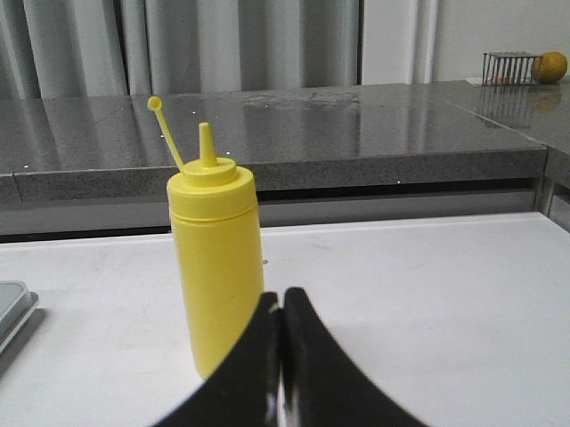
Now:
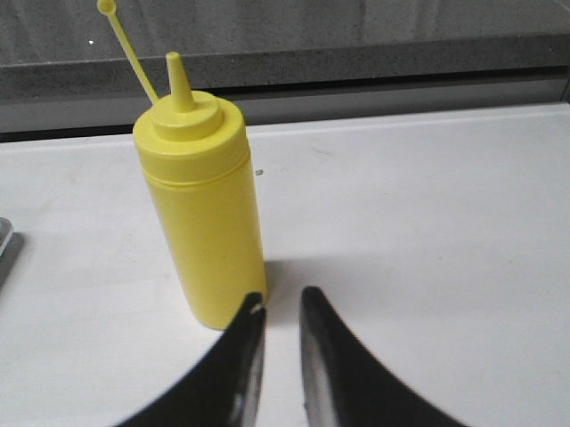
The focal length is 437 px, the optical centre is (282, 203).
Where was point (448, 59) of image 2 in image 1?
[426, 171]
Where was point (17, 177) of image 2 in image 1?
[46, 266]
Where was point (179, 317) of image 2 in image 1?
[185, 376]
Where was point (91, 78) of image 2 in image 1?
[124, 183]
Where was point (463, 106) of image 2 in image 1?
[445, 213]
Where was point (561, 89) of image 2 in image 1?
[531, 200]
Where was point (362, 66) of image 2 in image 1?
[353, 175]
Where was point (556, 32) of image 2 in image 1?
[514, 150]
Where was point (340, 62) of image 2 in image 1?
[335, 172]
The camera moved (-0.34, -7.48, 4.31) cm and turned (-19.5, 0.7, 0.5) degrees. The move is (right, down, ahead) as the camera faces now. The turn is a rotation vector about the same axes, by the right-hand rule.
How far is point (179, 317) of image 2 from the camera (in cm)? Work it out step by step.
Match in image 1: (185, 376)
Lens distortion: small
With the camera's turn undone = (185, 376) rotated by (19.5, -0.7, -0.5) degrees = (187, 220)
Disparity in y = 220 − 317 = -97 px
Pixels from centre = 220 − 203 = 17 px
Depth = (focal length × move down − pixels from centre × move ahead) / disparity = (437 × (-7.48) − 17 × 4.31) / (-97) = (-3268.76 − 73.27) / (-97) = -3342.03 / (-97) = 34.5 cm
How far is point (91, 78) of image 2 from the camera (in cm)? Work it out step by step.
Match in image 1: (124, 183)
Lens distortion: small
With the camera's turn undone = (124, 183) rotated by (19.5, -0.7, -0.5) degrees = (104, 26)
Disparity in y = 26 − 78 = -52 px
Pixels from centre = 26 − 203 = -177 px
Depth = (focal length × move down − pixels from centre × move ahead) / disparity = (437 × (-7.48) − (-177) × 4.31) / (-52) = (-3268.76 − (-762.87)) / (-52) = -2505.89 / (-52) = 48.2 cm
